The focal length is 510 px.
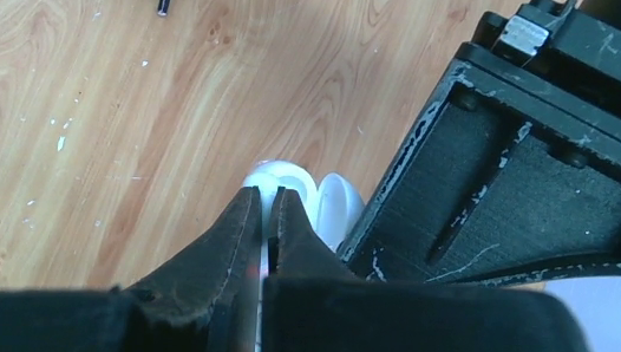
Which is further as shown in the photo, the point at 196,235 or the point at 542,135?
the point at 196,235

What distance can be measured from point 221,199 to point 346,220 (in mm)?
202

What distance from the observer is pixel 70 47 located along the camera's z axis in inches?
11.32

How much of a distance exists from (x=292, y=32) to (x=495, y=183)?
25.7 centimetres

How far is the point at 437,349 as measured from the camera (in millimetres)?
32

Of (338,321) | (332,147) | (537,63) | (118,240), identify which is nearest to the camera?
(338,321)

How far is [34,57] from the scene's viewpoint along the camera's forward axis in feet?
0.91

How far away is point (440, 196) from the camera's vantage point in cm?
14.3

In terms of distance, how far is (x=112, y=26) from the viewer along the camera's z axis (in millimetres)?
298

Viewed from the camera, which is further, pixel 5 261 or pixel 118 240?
pixel 118 240

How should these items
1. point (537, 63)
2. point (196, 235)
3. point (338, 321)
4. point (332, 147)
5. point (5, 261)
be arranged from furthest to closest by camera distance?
point (332, 147)
point (196, 235)
point (5, 261)
point (537, 63)
point (338, 321)

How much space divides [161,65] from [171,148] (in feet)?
0.18

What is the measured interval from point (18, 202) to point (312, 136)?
0.20m

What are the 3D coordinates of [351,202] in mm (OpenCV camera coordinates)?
(13, 8, 168)

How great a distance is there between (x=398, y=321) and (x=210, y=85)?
1.047ft

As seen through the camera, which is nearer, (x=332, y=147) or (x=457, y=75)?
(x=457, y=75)

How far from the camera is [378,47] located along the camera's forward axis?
0.41 m

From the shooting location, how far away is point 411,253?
5.82 inches

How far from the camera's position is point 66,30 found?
0.28m

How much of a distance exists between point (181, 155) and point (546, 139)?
9.73 inches

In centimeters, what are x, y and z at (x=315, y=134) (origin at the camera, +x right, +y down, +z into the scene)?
(0.3, -3.2, 38.5)

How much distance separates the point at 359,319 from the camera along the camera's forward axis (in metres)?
0.03

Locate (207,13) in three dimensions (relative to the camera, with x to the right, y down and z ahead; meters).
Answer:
(-0.069, -0.108, 0.328)
